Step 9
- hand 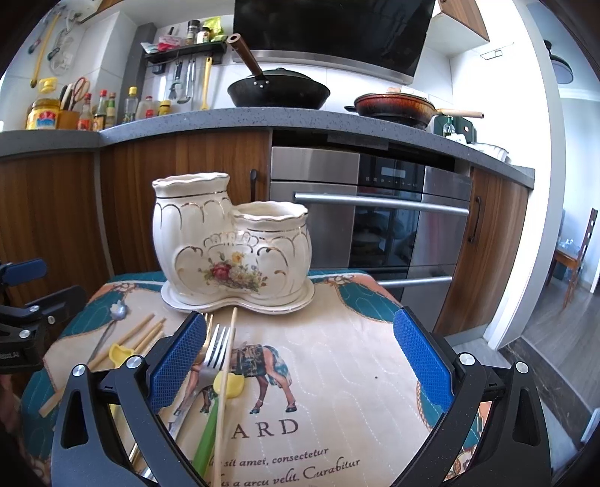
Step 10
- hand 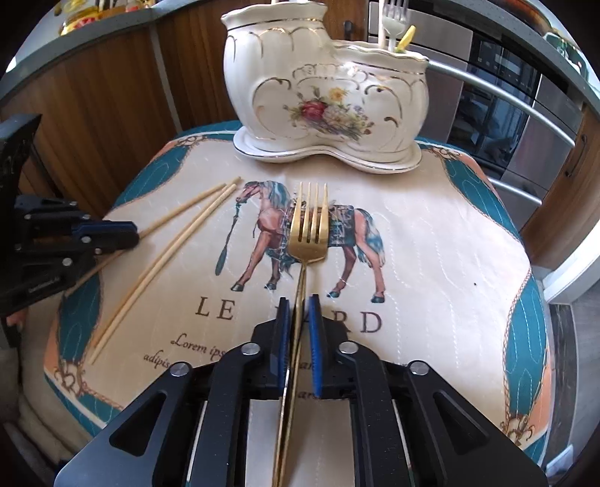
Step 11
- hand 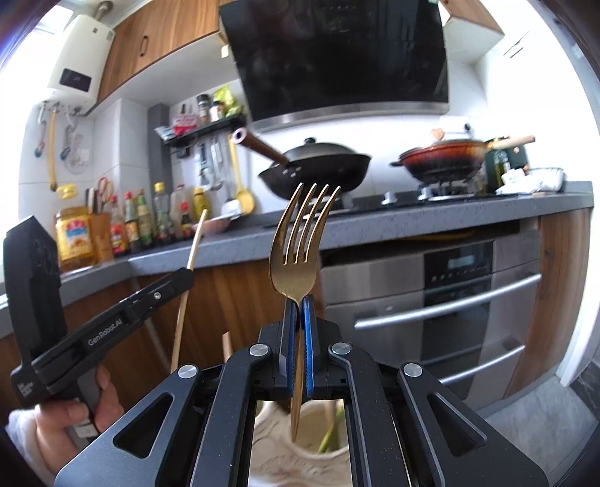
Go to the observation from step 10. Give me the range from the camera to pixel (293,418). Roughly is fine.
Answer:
Its depth is about 9 centimetres.
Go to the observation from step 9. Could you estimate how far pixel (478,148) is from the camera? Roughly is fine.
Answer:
The depth is 65 centimetres.
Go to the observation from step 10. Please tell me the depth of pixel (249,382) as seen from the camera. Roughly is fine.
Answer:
It's roughly 7 centimetres from the lens.
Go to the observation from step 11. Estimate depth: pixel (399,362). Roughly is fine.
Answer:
It's roughly 45 centimetres from the lens.
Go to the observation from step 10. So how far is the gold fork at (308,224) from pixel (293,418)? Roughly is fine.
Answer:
About 12 centimetres.
